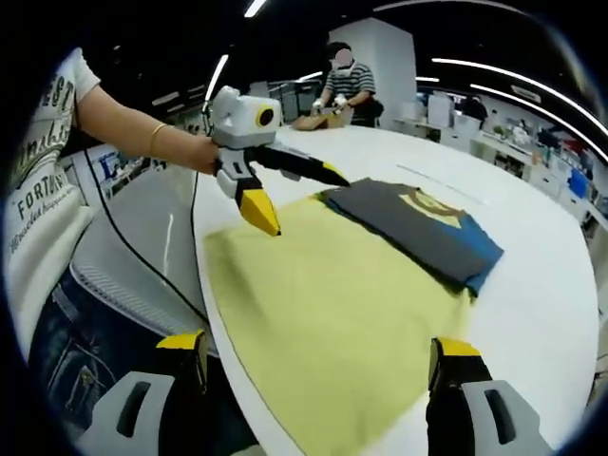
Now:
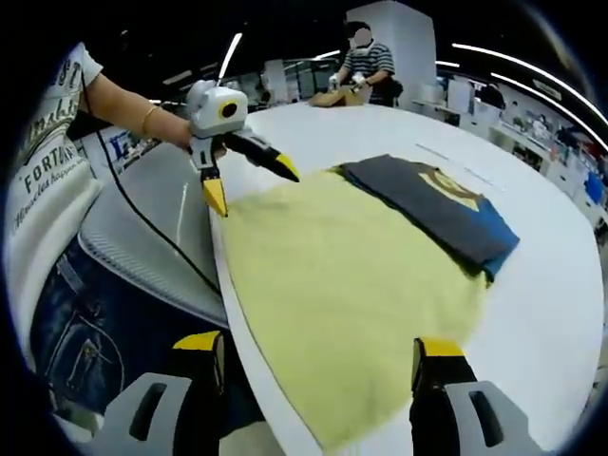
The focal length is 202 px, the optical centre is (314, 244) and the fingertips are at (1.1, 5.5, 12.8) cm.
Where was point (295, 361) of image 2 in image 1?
[284, 387]
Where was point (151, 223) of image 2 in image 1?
[138, 254]
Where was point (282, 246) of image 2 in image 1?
[265, 276]
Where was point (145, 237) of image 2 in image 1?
[133, 268]
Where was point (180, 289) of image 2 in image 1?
[169, 320]
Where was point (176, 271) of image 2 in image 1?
[164, 302]
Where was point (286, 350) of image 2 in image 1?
[274, 376]
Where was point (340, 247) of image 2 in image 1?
[322, 275]
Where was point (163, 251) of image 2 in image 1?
[151, 283]
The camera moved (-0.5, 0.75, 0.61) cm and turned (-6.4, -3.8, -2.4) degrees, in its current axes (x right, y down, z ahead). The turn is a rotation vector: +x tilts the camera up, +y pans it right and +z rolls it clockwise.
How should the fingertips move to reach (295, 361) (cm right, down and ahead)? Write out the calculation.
In image 1: (284, 387)
Lens distortion: too large to triangulate
Depth by eye ≈ 15.3 cm
Right of the camera ≈ -1.6 cm
Down from the camera ≈ 10.0 cm
From the fingertips = (right, down, depth) − fingertips = (-1.6, 10.0, 15.3) − (1.1, 5.5, 12.8) = (-2.7, 4.5, 2.5) cm
Would closing now pinch that exact spot? no
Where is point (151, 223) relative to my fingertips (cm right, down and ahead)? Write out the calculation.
In image 1: (138, 254)
Lens distortion: too large to triangulate
Depth by eye ≈ 16.9 cm
Right of the camera ≈ -18.0 cm
Down from the camera ≈ -2.4 cm
From the fingertips = (right, down, depth) − fingertips = (-18.0, -2.4, 16.9) − (1.1, 5.5, 12.8) = (-19.1, -7.9, 4.1) cm
Would closing now pinch that exact spot? no
